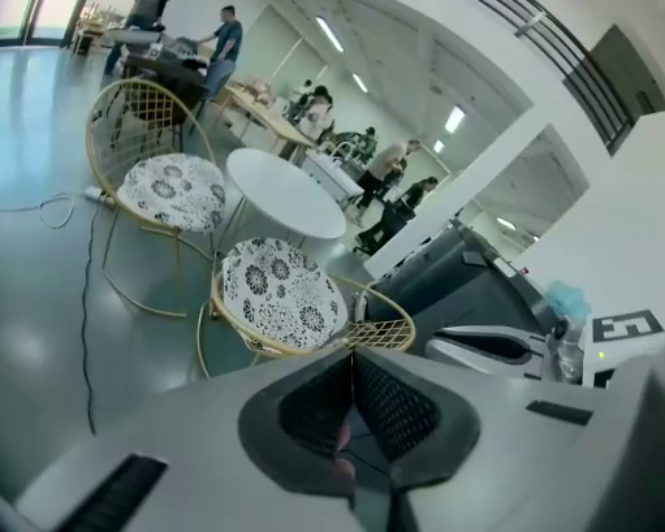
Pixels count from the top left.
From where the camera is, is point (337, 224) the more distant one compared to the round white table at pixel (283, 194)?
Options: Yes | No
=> Yes
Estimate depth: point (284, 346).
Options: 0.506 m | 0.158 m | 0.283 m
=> 0.283 m
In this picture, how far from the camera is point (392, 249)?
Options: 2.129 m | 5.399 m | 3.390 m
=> 2.129 m
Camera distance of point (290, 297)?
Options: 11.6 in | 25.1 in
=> 25.1 in
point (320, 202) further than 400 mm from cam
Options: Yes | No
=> Yes
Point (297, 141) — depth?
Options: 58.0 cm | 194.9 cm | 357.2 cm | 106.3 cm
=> 194.9 cm
